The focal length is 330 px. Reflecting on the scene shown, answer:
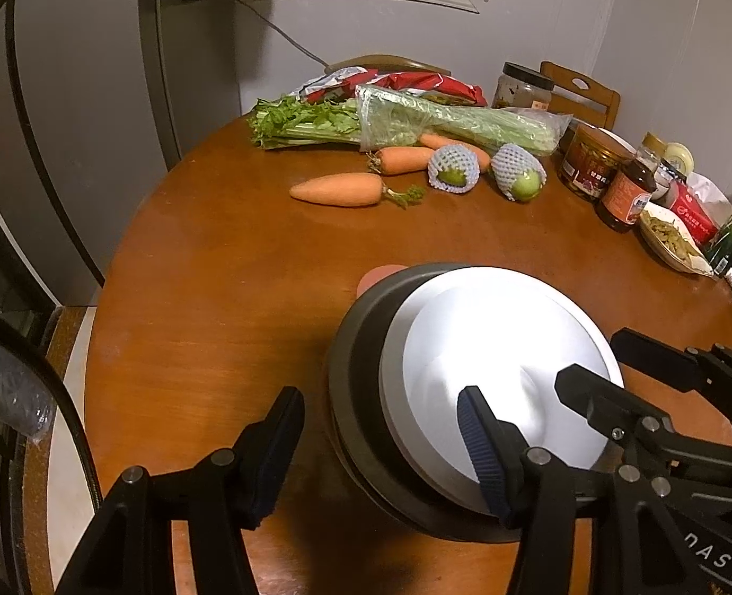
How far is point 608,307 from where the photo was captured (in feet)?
0.848

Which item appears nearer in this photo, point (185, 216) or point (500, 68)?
point (185, 216)

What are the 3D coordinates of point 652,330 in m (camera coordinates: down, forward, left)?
(0.033, 0.245, -0.304)

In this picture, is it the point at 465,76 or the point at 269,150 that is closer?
the point at 269,150

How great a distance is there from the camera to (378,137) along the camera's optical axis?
352mm

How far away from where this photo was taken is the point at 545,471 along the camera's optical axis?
6.3cm

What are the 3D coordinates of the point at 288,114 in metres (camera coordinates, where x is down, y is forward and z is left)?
(-0.213, 0.330, 0.093)

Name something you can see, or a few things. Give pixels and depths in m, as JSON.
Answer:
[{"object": "round wooden table", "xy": [228, 283], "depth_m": 0.242}, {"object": "white plate", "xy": [493, 362], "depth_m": 0.148}, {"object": "carrot", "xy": [339, 189], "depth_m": 0.291}, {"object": "dark bowl", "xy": [360, 362], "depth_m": 0.127}]

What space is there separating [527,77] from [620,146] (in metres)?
0.183

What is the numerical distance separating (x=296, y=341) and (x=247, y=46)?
128.4 cm

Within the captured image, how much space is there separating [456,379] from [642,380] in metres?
0.219

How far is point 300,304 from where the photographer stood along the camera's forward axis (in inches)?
9.22

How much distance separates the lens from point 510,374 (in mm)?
146

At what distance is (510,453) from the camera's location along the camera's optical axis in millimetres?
75

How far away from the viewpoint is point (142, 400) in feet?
0.574

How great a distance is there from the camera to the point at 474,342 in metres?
0.149

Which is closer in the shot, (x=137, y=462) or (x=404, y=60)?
(x=137, y=462)
